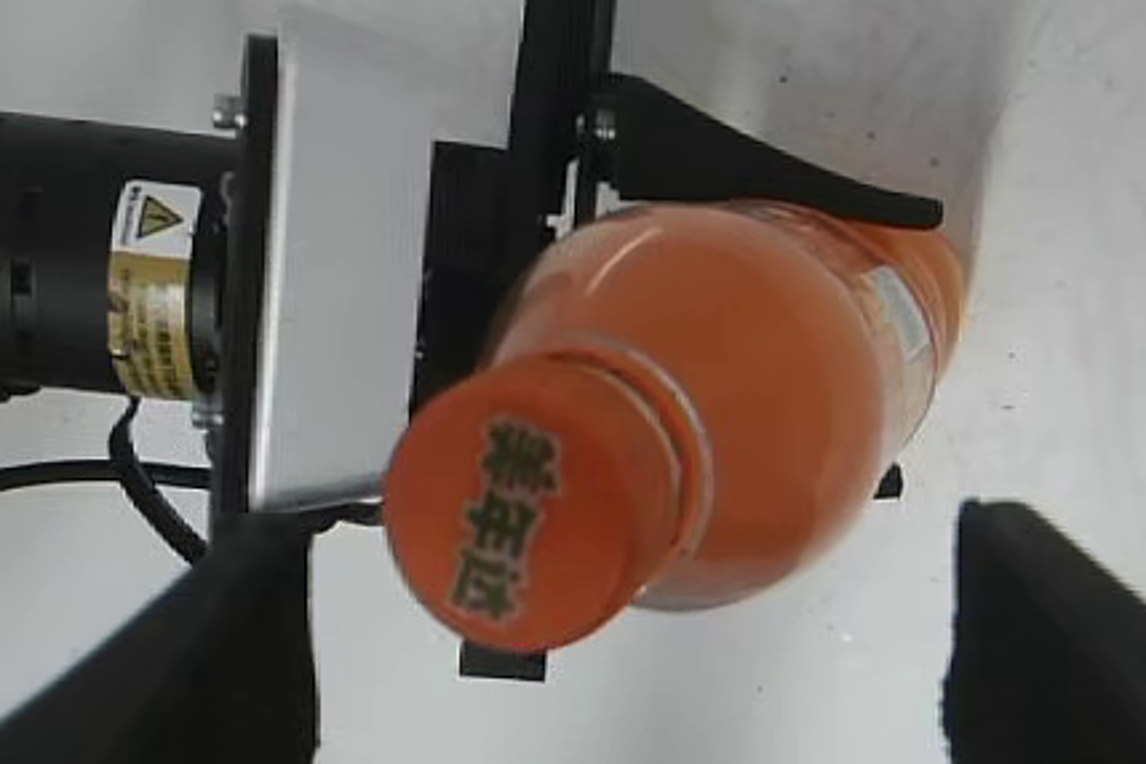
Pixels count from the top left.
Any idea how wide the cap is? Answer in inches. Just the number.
1.2
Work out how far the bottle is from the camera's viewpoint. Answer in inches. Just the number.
6.2
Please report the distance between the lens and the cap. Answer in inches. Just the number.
5.2
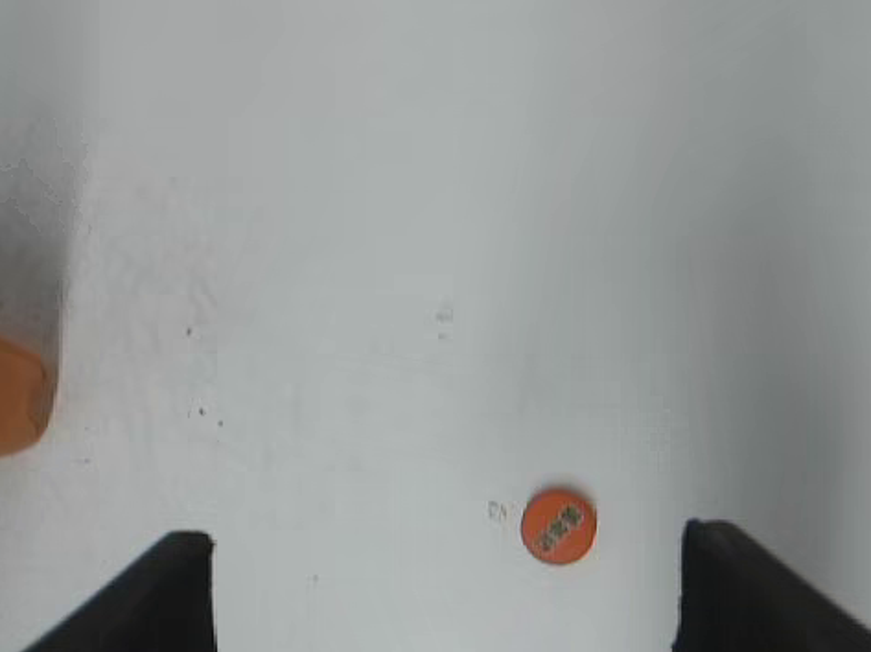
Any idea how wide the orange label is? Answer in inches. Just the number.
1.1
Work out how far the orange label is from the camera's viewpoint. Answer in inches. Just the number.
13.6
